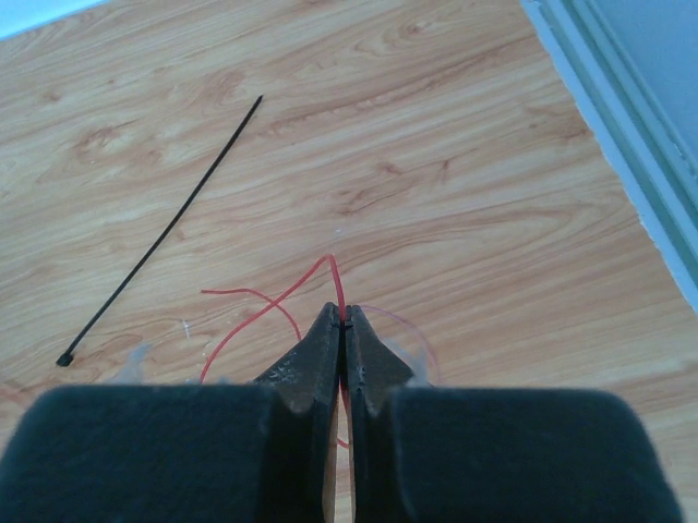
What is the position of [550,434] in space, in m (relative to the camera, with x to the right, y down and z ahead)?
(0.015, 0.013, 0.032)

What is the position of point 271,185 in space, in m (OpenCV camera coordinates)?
(-0.055, -0.054, 0.314)

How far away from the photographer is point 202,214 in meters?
0.316

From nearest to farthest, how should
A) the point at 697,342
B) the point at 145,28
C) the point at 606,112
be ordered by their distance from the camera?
the point at 697,342
the point at 606,112
the point at 145,28

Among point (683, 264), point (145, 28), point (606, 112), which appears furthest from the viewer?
point (145, 28)

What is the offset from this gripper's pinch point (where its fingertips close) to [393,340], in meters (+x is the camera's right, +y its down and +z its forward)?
(0.036, 0.032, 0.120)

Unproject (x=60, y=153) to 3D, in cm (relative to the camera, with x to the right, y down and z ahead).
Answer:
(-24.1, -8.9, 35.4)

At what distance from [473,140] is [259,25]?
0.211 m

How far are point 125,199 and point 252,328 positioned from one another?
0.495 ft

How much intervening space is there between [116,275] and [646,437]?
13.41 inches

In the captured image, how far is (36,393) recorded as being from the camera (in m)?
0.295

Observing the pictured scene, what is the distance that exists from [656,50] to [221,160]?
343mm

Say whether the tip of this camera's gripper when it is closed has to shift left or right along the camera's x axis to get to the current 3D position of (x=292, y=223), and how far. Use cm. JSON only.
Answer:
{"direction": "left", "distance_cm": 3.1}

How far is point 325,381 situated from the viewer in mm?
80

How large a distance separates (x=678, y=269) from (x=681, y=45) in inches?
6.56

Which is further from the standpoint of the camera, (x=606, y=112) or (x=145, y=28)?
(x=145, y=28)

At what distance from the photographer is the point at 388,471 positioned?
38mm

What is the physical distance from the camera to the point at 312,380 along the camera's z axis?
0.266 ft

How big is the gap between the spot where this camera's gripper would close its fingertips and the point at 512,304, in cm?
16.0

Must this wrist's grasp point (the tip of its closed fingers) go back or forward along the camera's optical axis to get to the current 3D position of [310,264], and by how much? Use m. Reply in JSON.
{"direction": "forward", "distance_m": 0.143}

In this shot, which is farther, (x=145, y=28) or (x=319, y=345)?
(x=145, y=28)

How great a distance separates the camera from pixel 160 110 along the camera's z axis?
1.149 ft

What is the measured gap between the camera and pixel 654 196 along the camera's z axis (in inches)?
11.20

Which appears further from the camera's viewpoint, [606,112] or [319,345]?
[606,112]

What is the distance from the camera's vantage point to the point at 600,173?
0.279m

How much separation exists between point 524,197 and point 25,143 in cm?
40.9

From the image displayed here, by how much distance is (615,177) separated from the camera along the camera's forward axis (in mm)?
277
